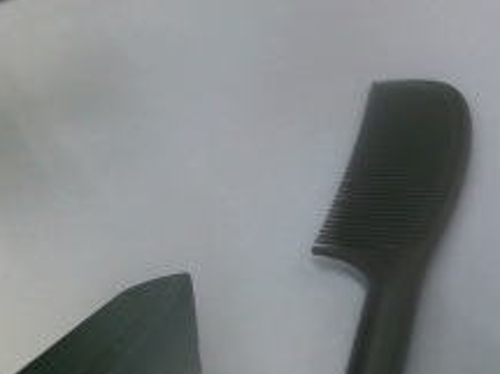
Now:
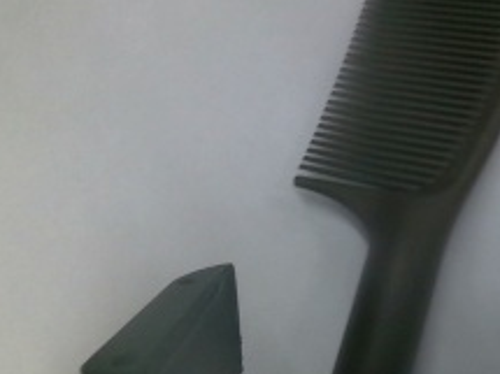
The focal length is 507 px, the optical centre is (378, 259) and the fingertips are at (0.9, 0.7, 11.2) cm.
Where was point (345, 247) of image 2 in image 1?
[349, 298]
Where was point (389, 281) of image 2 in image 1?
[381, 313]
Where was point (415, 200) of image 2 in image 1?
[399, 252]
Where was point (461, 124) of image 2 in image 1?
[428, 196]
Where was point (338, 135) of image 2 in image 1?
[342, 216]
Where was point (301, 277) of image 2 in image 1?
[316, 321]
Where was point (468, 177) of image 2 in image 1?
[435, 236]
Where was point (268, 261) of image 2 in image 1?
[291, 311]
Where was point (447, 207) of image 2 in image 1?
[421, 258]
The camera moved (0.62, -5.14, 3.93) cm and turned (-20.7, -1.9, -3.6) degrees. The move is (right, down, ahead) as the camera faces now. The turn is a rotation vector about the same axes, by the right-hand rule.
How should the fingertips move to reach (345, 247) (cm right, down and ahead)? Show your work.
Match in image 1: (349, 298)
Lens distortion: small
Corrected for the turn = (349, 298) rotated by (20.7, 1.9, 3.6) degrees = (369, 109)
Parallax in y = 109 - 247 = -138 px
Pixels from centre = 109 - 259 = -150 px
Depth = (focal length × move down - pixels from centre × move ahead) / parallax = (507 × (-5.14) - (-150) × 3.93) / (-138) = (-2605.98 - (-589.5)) / (-138) = -2016.48 / (-138) = 14.6 cm
Right of the camera = (x - centre x) × depth / focal length = (345 - 378) × 14.6 / 507 = -1.0 cm
Down from the camera = (y - centre y) × depth / focal length = (247 - 259) × 14.6 / 507 = -0.3 cm
From the fingertips = (right, down, depth) - fingertips = (-1.0, -0.3, 14.6) - (0.9, 0.7, 11.2) = (-1.9, -1.0, 3.4) cm
Would closing now pinch that exact spot? no
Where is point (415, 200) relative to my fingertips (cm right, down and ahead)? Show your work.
Match in image 1: (399, 252)
Lens distortion: small
Corrected for the turn = (399, 252) rotated by (20.7, 1.9, 3.6) degrees = (425, 61)
Parallax in y = 61 - 200 = -139 px
Pixels from centre = 61 - 259 = -198 px
Depth = (focal length × move down - pixels from centre × move ahead) / parallax = (507 × (-5.14) - (-198) × 3.93) / (-139) = (-2605.98 - (-778.14)) / (-139) = -1827.84 / (-139) = 13.1 cm
Right of the camera = (x - centre x) × depth / focal length = (415 - 378) × 13.1 / 507 = 1.0 cm
Down from the camera = (y - centre y) × depth / focal length = (200 - 259) × 13.1 / 507 = -1.5 cm
From the fingertips = (right, down, depth) - fingertips = (1.0, -1.5, 13.1) - (0.9, 0.7, 11.2) = (0.1, -2.2, 1.9) cm
Would closing now pinch that exact spot? no
